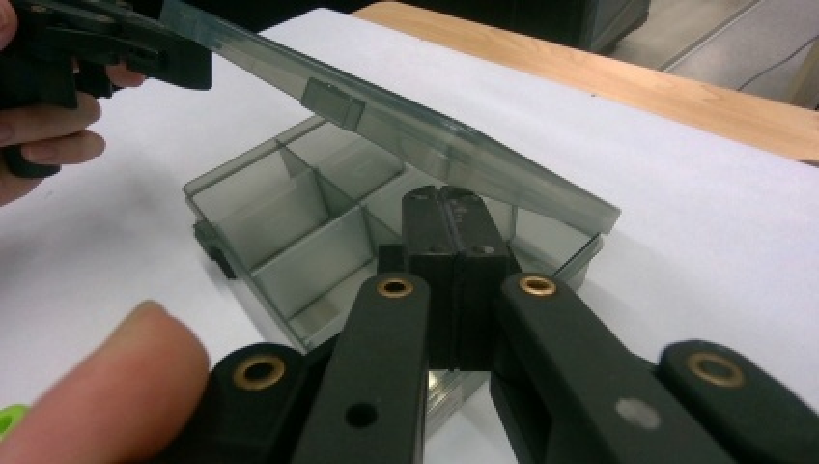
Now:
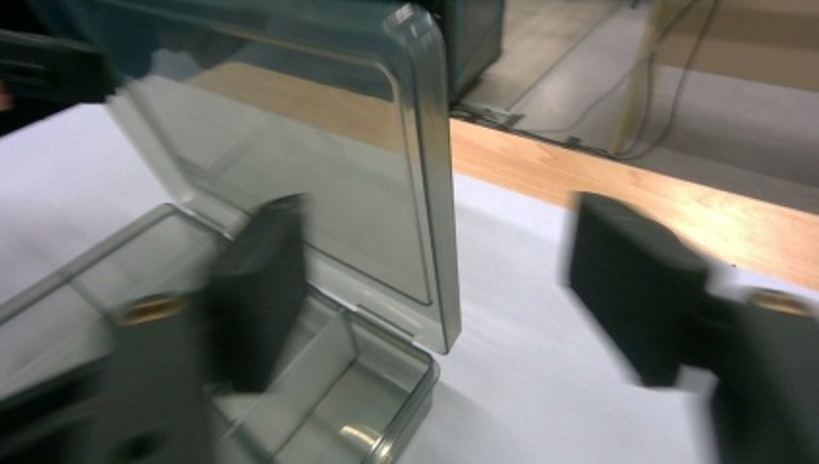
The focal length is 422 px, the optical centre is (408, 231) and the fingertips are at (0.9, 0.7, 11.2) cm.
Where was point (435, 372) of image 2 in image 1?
[599, 242]
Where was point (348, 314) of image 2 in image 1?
[518, 198]
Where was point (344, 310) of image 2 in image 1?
[515, 196]
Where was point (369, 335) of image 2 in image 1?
[533, 216]
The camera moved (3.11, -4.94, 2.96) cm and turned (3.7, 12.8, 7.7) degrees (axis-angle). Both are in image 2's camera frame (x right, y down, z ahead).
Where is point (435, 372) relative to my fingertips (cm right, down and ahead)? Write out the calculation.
Same point in image 1: (599, 242)
Lens distortion: small
Without the rotation = (599, 242) rotated by (-3.7, -12.8, -7.7) degrees = (496, 250)
Parallax in y = 250 - 372 = -122 px
Pixels from centre = 250 - 231 = 19 px
Depth = (focal length * move down - pixels from centre * move ahead) / parallax = (422 * (-4.94) - 19 * 2.96) / (-122) = (-2084.68 - 56.24) / (-122) = -2140.92 / (-122) = 17.5 cm
Right of the camera = (x - centre x) * depth / focal length = (435 - 408) * 17.5 / 422 = 1.1 cm
Down from the camera = (y - centre y) * depth / focal length = (372 - 231) * 17.5 / 422 = 5.8 cm
Offset = (right, down, depth) - fingertips = (1.1, 5.8, 17.5) - (0.9, 0.7, 11.2) = (0.2, 5.1, 6.3) cm
Between the fingers? no
